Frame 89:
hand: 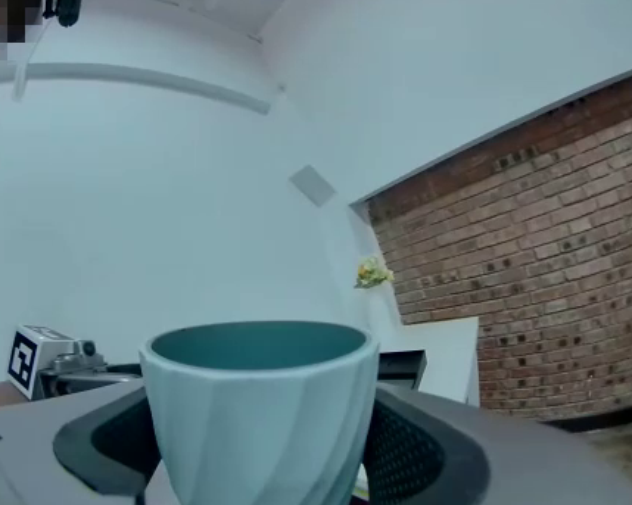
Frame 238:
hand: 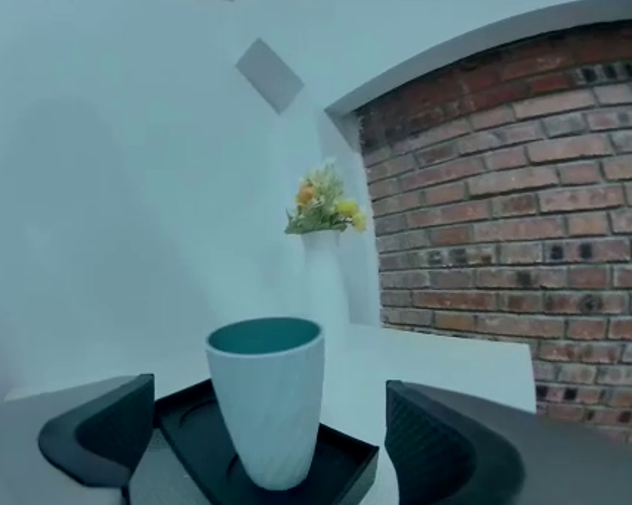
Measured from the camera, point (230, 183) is 57.1 cm away.
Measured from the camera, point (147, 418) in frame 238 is 5.4 cm away.
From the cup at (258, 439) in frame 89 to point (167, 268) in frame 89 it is 69.4 cm.
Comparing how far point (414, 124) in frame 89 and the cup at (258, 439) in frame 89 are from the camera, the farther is point (414, 124) in frame 89.
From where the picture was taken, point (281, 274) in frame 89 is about 91.7 cm away.
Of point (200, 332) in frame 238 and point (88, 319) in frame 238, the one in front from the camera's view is point (88, 319) in frame 238.
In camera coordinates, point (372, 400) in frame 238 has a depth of 26.6 cm.
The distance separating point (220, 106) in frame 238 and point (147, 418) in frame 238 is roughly 75.1 cm.
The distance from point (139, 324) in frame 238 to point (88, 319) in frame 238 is 11.4 cm.
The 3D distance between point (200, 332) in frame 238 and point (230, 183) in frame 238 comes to 40.7 cm.
